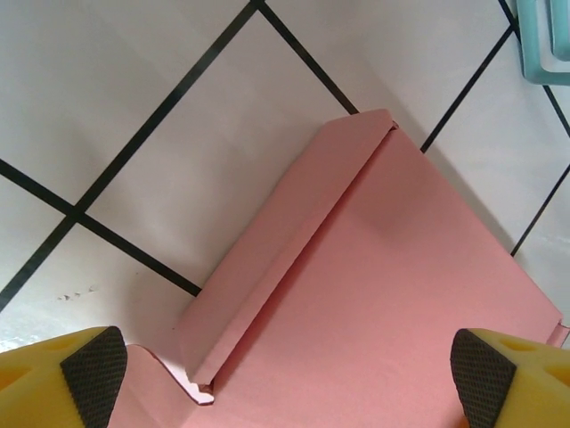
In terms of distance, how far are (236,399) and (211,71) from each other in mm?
111

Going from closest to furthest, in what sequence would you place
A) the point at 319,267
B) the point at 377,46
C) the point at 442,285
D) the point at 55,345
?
the point at 55,345 < the point at 319,267 < the point at 442,285 < the point at 377,46

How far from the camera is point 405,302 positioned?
122mm

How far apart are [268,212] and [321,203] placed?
3.3 cm

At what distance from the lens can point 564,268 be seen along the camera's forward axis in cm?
23.8

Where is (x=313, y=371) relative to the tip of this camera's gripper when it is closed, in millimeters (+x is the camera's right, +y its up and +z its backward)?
(8, -15, -17)

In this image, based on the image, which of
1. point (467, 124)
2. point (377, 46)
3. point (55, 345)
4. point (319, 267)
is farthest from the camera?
point (467, 124)

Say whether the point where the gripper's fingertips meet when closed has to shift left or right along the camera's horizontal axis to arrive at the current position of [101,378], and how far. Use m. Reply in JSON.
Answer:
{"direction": "left", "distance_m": 0.045}

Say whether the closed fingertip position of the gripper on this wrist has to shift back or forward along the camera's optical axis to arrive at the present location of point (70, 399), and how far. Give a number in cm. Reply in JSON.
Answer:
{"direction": "back", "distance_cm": 2.1}

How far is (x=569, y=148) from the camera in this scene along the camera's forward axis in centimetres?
21.7

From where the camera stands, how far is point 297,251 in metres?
0.107

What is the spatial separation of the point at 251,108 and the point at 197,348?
88 mm

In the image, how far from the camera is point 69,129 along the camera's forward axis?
0.373 ft

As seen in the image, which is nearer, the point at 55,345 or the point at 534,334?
the point at 55,345

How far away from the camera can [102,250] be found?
124mm

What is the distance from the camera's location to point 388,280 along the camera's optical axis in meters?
0.120

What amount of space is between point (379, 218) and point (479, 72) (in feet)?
0.387

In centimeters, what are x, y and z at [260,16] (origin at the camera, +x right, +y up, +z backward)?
(-0.9, 7.5, -13.1)

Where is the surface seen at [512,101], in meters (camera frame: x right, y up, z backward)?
(0.125, 0.063, -0.191)

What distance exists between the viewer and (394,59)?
157mm

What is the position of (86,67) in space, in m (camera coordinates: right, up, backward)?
(-0.063, 0.048, -0.113)

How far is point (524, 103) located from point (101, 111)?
212 mm

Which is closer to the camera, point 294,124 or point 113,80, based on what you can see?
point 113,80

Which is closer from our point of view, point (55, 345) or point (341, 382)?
point (55, 345)

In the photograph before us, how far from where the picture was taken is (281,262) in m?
0.106

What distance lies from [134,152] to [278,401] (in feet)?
0.315

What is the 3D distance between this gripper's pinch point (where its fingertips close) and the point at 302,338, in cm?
1.5
